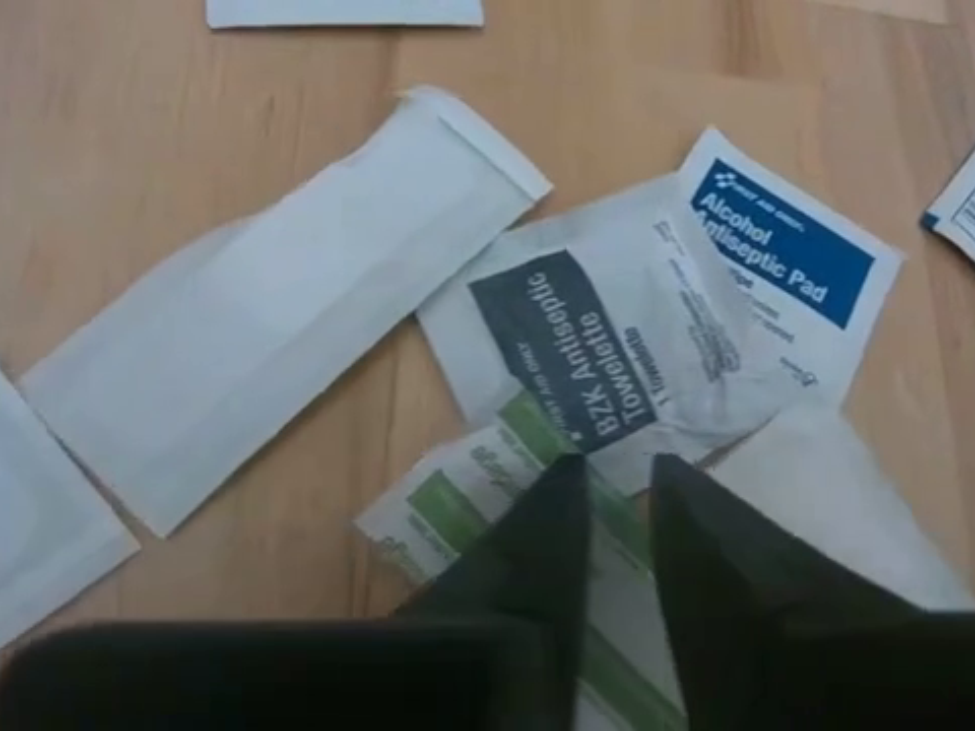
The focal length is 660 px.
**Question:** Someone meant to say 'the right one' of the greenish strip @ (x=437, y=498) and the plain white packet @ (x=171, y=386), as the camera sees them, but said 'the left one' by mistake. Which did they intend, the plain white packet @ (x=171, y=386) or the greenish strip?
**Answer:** the greenish strip

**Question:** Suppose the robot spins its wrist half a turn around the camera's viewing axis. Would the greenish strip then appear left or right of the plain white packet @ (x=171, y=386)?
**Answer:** left

